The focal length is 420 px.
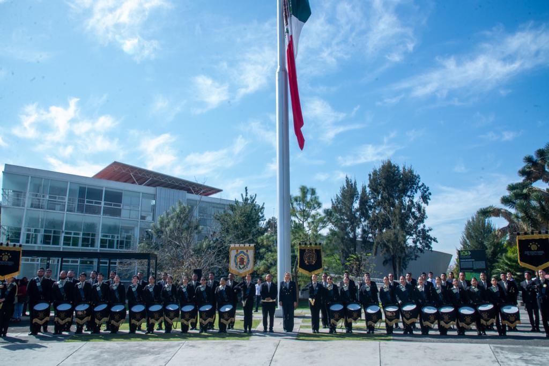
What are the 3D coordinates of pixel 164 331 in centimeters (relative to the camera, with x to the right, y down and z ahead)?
(-363, 489, 1380)

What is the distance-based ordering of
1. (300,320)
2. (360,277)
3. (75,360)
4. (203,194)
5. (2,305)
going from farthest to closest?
(203,194), (360,277), (300,320), (2,305), (75,360)

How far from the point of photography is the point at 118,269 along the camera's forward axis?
3209 centimetres

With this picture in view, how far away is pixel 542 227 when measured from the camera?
79.7ft

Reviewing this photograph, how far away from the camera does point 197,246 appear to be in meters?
30.7

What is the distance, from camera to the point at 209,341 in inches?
456

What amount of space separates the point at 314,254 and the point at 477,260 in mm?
13764

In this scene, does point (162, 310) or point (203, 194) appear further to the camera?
point (203, 194)

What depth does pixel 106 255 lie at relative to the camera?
19.2m

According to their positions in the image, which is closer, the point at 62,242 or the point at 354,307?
the point at 354,307

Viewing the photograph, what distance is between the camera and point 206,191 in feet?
168

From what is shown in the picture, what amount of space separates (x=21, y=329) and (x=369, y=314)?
12025 mm

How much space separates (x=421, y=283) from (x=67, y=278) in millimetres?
11655

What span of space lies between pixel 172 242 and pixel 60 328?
17162 mm

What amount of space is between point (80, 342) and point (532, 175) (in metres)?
27.8

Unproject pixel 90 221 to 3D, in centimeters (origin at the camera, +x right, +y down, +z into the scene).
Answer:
(-1658, 349, 3784)

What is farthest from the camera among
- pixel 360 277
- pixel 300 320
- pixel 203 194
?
pixel 203 194

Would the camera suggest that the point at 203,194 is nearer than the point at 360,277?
No

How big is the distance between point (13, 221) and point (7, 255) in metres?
23.7

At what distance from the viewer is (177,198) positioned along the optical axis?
44.3 metres

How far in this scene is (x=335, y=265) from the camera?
97.6 feet

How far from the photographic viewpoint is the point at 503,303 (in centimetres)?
1259

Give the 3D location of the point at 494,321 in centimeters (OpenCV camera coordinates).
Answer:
(660, 417, 1258)
